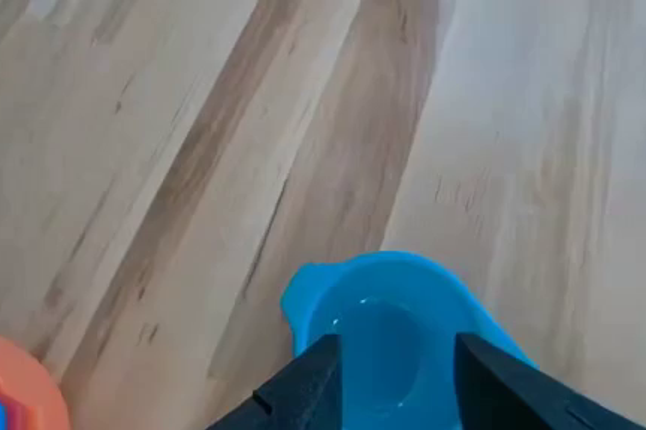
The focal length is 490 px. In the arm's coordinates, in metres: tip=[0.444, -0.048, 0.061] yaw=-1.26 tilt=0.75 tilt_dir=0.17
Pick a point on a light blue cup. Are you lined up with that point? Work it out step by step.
Light blue cup: at (386, 320)
Going straight down, the gripper lands at: (365, 391)
Error right in the picture ≈ 0.008 m
Error up in the picture ≈ 0.024 m
Picture right, in the arm's axes = (cos(yaw), sin(yaw)) = (cos(-1.26), sin(-1.26)) = (0.306, -0.952)
Picture up, in the arm's axes = (-sin(yaw), cos(yaw)) = (0.952, 0.306)
Move = error right * picture right + error up * picture up = 0.008 * (0.306, -0.952) + 0.024 * (0.952, 0.306) = (0.025, 0.000) m
New position = tip + move = (0.444, -0.048) + (0.025, 0.000) = (0.469, -0.048) m
Length of the move = sqrt(0.025^2 + 0.000^2) = 0.025 m
Lined up (within 0.02 m)? 0.025 >= 0.02, so no
